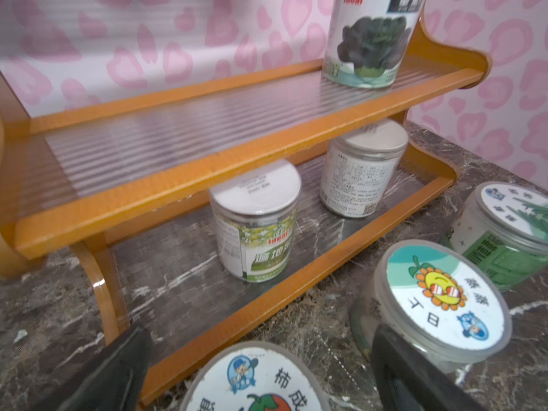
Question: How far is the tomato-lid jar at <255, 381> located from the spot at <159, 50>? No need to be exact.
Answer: ~46 centimeters

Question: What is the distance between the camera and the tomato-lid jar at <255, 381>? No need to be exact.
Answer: ~13 centimeters

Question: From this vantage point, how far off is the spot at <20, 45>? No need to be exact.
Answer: ~30 centimeters

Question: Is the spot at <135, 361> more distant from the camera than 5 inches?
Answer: no

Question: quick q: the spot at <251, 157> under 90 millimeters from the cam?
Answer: no

